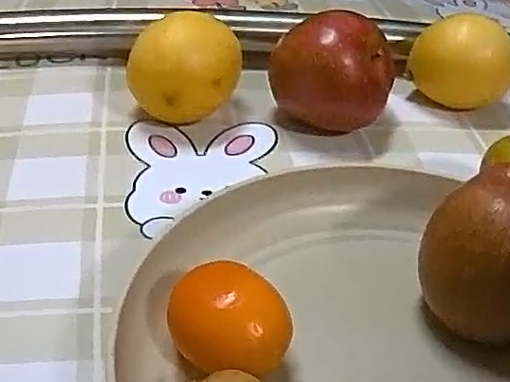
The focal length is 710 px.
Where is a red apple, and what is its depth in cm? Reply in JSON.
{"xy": [331, 70], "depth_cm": 31.0}
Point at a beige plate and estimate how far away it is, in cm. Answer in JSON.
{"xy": [339, 249], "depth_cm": 26.3}
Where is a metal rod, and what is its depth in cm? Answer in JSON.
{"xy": [35, 40], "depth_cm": 35.0}
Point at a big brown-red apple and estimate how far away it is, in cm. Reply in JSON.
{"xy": [507, 254], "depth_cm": 21.2}
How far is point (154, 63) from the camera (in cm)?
30.1
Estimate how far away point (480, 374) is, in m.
0.23
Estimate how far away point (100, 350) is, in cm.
22.2
